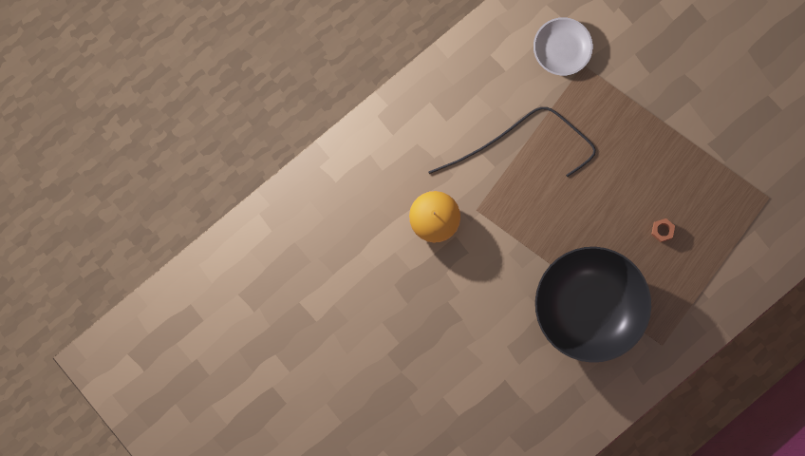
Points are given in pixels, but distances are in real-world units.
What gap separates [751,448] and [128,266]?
1.411 meters

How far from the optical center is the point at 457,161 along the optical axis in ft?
8.988

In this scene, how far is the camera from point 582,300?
2.707m

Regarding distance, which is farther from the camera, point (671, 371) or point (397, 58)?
point (397, 58)

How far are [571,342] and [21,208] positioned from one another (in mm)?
1503

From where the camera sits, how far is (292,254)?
2.735 meters

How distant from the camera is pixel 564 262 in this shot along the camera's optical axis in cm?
268.3

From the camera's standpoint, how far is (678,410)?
3.613 meters

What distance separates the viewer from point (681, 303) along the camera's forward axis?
270.6 centimetres

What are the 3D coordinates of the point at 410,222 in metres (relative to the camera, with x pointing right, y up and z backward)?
(0.013, 0.008, -2.691)

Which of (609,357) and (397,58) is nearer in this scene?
(609,357)

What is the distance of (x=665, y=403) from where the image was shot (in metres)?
3.616

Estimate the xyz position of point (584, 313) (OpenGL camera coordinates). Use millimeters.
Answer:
(284, -133, -2704)

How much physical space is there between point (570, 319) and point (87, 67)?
1.486 meters

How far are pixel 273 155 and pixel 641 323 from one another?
1.261 m

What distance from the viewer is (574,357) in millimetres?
2639

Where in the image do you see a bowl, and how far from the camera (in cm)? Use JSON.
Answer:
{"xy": [563, 46], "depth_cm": 275.8}

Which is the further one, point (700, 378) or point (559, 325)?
point (700, 378)
